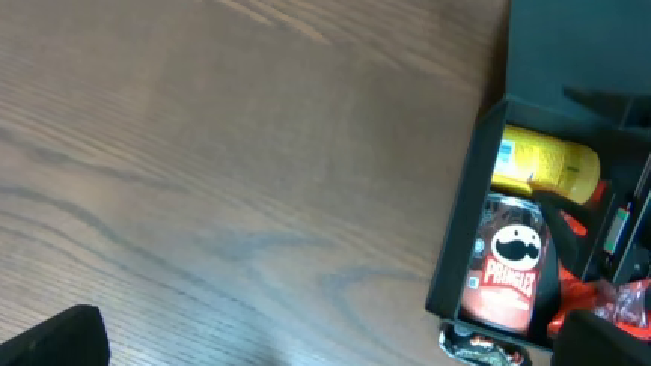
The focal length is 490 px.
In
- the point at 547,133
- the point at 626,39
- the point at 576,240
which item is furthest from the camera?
the point at 626,39

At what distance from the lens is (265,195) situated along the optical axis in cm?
45.8

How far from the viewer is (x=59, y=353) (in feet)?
0.269

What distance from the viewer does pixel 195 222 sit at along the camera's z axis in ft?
1.487

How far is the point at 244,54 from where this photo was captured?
18.77 inches

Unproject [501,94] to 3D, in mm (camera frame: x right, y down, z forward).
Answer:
(171, -87, 473)

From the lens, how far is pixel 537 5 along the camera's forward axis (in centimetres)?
46.1

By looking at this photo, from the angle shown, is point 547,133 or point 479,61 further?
point 479,61

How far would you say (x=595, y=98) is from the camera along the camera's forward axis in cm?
30.6

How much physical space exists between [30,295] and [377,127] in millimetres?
353

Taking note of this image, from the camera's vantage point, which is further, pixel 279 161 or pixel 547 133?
pixel 279 161

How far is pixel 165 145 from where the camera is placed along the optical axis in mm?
463

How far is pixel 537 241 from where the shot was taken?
0.390m

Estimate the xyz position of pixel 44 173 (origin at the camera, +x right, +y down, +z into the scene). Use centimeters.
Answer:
(-26.5, -0.9, 45.9)

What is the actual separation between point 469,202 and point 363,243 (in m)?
0.101

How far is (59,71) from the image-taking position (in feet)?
1.553

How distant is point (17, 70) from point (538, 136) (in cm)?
49.2

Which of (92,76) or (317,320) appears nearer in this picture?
(317,320)

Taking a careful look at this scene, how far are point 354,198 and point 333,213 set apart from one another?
2.4 centimetres

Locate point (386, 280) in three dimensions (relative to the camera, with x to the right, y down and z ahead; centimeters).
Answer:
(5.5, 8.8, 44.7)

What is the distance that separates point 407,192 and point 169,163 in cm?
22.5

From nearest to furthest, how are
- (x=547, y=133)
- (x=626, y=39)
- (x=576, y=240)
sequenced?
(x=576, y=240), (x=547, y=133), (x=626, y=39)

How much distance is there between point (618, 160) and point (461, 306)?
0.598ft
